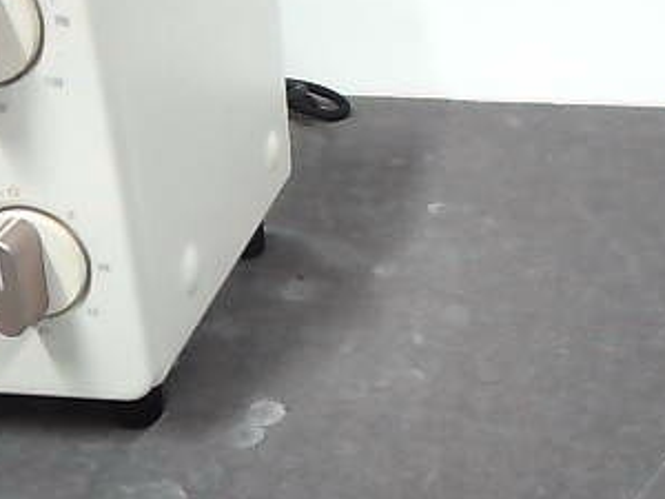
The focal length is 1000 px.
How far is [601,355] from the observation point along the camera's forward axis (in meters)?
0.41

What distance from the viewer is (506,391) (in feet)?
1.27

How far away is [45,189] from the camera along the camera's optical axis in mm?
313

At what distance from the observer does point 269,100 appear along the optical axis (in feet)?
1.54

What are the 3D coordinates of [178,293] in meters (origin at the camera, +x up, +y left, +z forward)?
(-0.016, 0.054, 0.360)

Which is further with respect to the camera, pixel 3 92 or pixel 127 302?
pixel 127 302

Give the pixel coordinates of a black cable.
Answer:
[315, 100]

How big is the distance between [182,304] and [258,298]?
10.0cm

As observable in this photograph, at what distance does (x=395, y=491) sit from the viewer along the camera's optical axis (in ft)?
1.10

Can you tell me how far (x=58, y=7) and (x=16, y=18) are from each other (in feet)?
0.04

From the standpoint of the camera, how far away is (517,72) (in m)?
0.71

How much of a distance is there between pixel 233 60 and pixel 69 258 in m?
0.13

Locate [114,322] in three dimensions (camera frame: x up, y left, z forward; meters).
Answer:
(-0.024, 0.070, 0.331)

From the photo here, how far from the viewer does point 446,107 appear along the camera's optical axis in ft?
2.33

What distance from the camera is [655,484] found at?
0.33 metres

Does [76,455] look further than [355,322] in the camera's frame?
No

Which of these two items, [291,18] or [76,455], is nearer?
[76,455]

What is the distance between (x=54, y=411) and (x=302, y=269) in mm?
146
